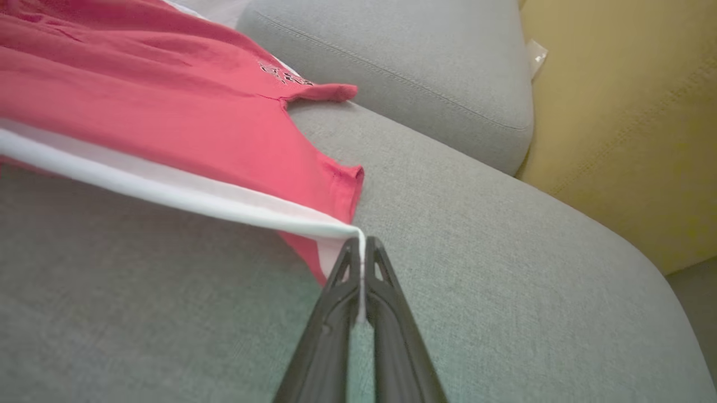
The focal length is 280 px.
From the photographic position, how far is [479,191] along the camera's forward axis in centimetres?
26.2

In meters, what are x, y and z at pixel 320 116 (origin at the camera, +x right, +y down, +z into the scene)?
(-0.035, -0.098, 0.252)

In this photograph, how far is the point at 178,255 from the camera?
0.147m

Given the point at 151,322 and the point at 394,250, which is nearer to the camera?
the point at 151,322

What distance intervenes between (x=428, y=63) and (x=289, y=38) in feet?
0.740

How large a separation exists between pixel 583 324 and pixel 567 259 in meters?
0.061

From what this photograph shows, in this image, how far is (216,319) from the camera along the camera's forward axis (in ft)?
0.445

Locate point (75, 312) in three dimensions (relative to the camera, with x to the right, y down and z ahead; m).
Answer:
(-0.131, 0.041, 0.122)

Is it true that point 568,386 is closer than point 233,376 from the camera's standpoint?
No

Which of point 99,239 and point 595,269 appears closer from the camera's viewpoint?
point 99,239

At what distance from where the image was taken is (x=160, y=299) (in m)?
0.134

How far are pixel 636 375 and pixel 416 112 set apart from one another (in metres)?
0.408

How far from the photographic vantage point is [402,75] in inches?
17.12

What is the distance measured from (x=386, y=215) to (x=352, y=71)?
338 millimetres

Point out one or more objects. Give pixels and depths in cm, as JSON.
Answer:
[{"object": "grey cushion", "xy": [476, 252], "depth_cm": 21.0}, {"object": "yellow backrest", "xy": [627, 129], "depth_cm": 34.0}, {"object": "red garment", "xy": [168, 112], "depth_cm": 17.9}]

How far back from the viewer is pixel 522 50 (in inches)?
25.23

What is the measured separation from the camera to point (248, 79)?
0.783 ft

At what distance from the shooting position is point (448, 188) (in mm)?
247
